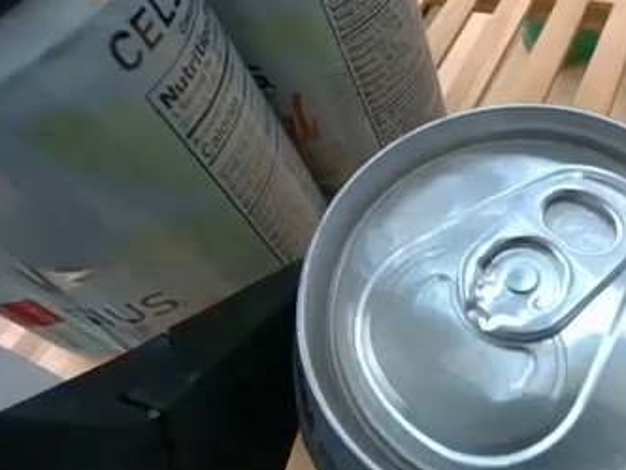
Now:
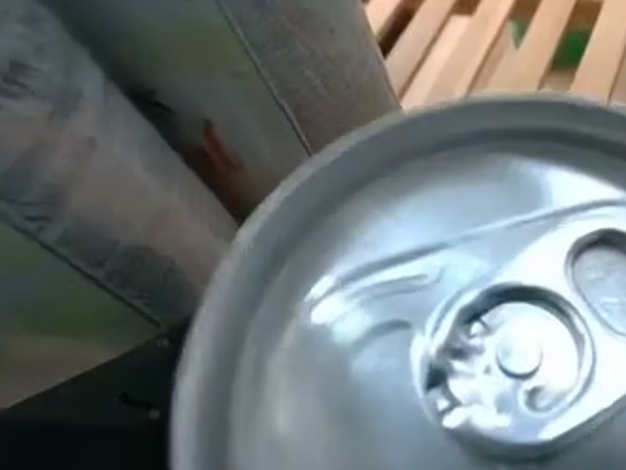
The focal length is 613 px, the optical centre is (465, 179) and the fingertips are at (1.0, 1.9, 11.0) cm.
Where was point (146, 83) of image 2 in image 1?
[256, 61]
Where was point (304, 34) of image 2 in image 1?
[379, 25]
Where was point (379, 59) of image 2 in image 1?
[430, 49]
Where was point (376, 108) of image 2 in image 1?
[425, 90]
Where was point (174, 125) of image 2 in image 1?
[273, 95]
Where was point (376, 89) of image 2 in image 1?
[426, 74]
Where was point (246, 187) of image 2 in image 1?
[319, 149]
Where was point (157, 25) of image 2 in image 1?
[270, 14]
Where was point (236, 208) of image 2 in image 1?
[313, 166]
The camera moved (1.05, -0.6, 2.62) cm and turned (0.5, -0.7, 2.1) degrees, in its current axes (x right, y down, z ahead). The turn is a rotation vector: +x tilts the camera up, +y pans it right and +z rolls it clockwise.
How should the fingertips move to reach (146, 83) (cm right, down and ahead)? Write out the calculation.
Same point in image 1: (256, 61)
Lens distortion: small
Corrected for the turn = (256, 61) rotated by (-0.5, 0.7, -2.1) degrees = (261, 75)
Parallax in x = 261 - 146 = 115 px
Pixels from centre = 261 - 465 = -204 px
Depth = (focal length * move right - pixels from centre * move ahead) / parallax = (613 * 1.05 - (-204) * 2.62) / 115 = (643.65 - (-534.48)) / 115 = 1178.13 / 115 = 10.2 cm
Right of the camera = (x - centre x) * depth / focal length = (146 - 465) * 10.2 / 613 = -5.3 cm
Down from the camera = (y - centre y) * depth / focal length = (83 - 179) * 10.2 / 613 = -1.6 cm
Offset = (right, down, depth) - fingertips = (-5.3, -1.6, 10.2) - (1.0, 1.9, 11.0) = (-6.3, -3.5, -0.8) cm
Between the fingers? no
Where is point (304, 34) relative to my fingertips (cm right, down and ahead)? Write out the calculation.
Same point in image 1: (379, 25)
Lens distortion: small
Corrected for the turn = (379, 25) rotated by (-0.5, 0.7, -2.1) degrees = (381, 34)
Parallax in x = 381 - 304 = 77 px
Pixels from centre = 381 - 465 = -84 px
Depth = (focal length * move right - pixels from centre * move ahead) / parallax = (613 * 1.05 - (-84) * 2.62) / 77 = (643.65 - (-220.08)) / 77 = 863.73 / 77 = 11.2 cm
Right of the camera = (x - centre x) * depth / focal length = (304 - 465) * 11.2 / 613 = -2.9 cm
Down from the camera = (y - centre y) * depth / focal length = (34 - 179) * 11.2 / 613 = -2.6 cm
Offset = (right, down, depth) - fingertips = (-2.9, -2.6, 11.2) - (1.0, 1.9, 11.0) = (-3.9, -4.5, 0.2) cm
Between the fingers? no
